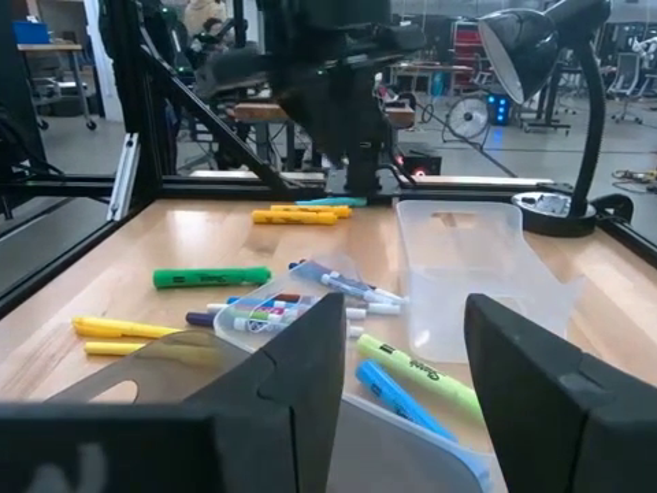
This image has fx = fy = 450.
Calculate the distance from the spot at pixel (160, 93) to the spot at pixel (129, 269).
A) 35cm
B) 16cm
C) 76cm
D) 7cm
A
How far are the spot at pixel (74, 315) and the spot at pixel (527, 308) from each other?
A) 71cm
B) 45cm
B
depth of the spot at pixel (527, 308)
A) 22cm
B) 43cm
B
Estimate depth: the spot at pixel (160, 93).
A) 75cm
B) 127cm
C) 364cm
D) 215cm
A
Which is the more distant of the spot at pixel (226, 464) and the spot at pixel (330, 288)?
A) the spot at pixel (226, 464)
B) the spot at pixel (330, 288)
B
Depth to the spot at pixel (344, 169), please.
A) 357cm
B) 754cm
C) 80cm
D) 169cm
C
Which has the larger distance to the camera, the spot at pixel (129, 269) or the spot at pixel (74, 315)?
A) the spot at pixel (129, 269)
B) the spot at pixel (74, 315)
A
